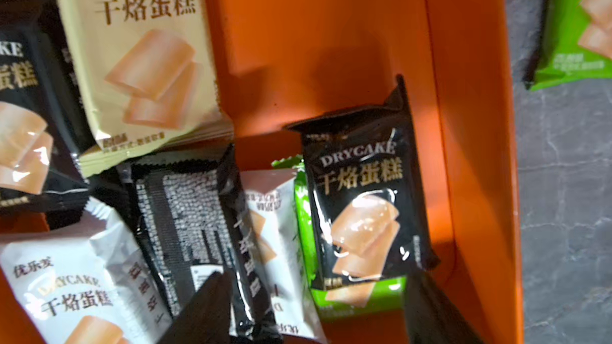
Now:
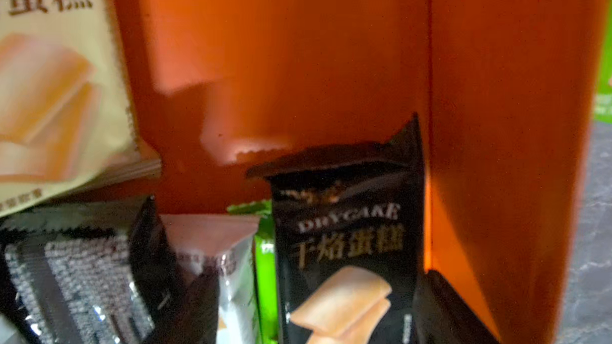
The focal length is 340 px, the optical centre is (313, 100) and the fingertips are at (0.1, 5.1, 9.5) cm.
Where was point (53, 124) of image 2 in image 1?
[171, 89]
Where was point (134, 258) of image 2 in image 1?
[220, 187]
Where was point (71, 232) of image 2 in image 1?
[180, 166]
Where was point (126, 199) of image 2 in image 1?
[213, 149]
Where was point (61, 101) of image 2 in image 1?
[176, 74]
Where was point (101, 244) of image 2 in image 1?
[199, 176]
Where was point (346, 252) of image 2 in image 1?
[359, 182]
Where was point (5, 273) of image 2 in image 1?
[136, 199]
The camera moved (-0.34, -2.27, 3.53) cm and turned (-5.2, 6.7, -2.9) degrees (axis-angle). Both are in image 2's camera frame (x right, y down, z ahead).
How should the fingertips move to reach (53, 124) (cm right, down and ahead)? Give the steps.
Same point in image 1: (171, 89)
Lens distortion: small
Corrected for the turn = (171, 89) rotated by (5.2, -6.7, 2.9) degrees = (122, 48)
Shift in y = 48 − 124 = -76 px
Pixels from centre = 48 − 100 = -52 px
Depth = (focal length × move down − pixels from centre × move ahead) / shift = (340 × (-2.27) − (-52) × 3.53) / (-76) = (-771.8 − (-183.56)) / (-76) = -588.24 / (-76) = 7.7 cm
Right of the camera = (x − centre x) × depth / focal length = (53 − 313) × 7.7 / 340 = -5.9 cm
Down from the camera = (y − centre y) × depth / focal length = (124 − 100) × 7.7 / 340 = 0.5 cm
From the fingertips = (right, down, depth) − fingertips = (-5.9, 0.5, 7.7) − (0.1, 5.1, 9.5) = (-6.0, -4.6, -1.8) cm
Between the fingers? no
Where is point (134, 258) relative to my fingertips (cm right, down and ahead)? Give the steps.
Same point in image 1: (220, 187)
Lens distortion: small
Corrected for the turn = (220, 187) rotated by (5.2, -6.7, 2.9) degrees = (174, 152)
Shift in y = 152 − 258 = -106 px
Pixels from centre = 152 − 100 = 52 px
Depth = (focal length × move down − pixels from centre × move ahead) / shift = (340 × (-2.27) − 52 × 3.53) / (-106) = (-771.8 − 183.56) / (-106) = -955.36 / (-106) = 9.0 cm
Right of the camera ≈ -4.8 cm
Down from the camera ≈ 3.9 cm
From the fingertips = (right, down, depth) − fingertips = (-4.8, 3.9, 9.0) − (0.1, 5.1, 9.5) = (-4.9, -1.2, -0.5) cm
Between the fingers? maybe
